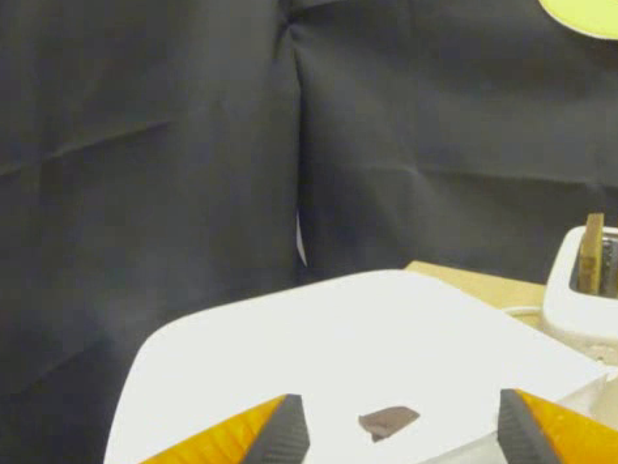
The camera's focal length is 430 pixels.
The distance of the toaster at (613,310) from pixel (397,110) is about 57.2 centimeters.
Of the toaster at (613,310) and pixel (583,239), the one sitting further away is pixel (583,239).
The scene depth at pixel (397,110) is 73.7 centimeters.
Relative to the camera, pixel (302,446) sits at a depth of 14.1 centimeters.
